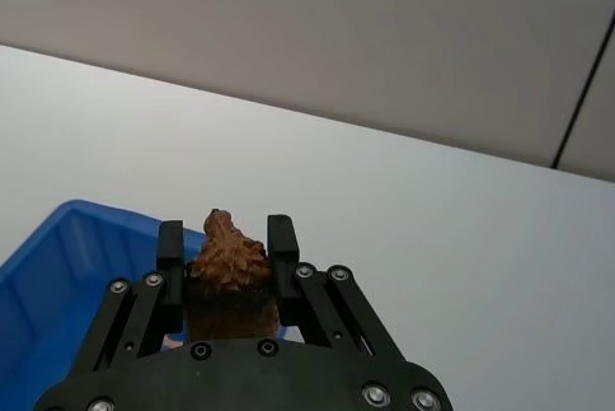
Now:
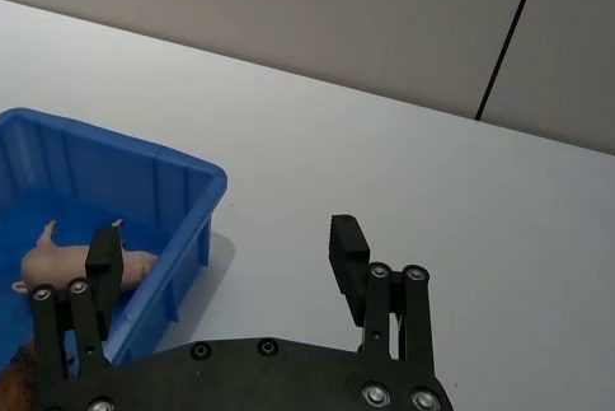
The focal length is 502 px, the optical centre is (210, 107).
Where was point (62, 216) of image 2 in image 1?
hidden
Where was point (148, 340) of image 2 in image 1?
out of view
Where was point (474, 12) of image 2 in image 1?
[543, 58]
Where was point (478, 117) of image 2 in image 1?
[554, 166]
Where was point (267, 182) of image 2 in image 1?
[332, 257]
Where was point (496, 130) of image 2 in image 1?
[570, 178]
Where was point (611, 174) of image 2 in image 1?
out of view
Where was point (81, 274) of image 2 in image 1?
hidden
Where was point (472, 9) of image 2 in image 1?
[540, 56]
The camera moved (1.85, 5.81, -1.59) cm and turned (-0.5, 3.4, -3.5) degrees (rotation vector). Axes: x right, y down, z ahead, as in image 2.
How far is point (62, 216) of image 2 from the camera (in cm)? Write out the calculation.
Same point in image 1: hidden, so can't triangulate
Estimated depth ≈ 37.6 cm
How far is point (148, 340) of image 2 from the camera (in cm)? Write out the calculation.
Same point in image 1: out of view, so can't triangulate
Estimated depth ≈ 27.6 cm
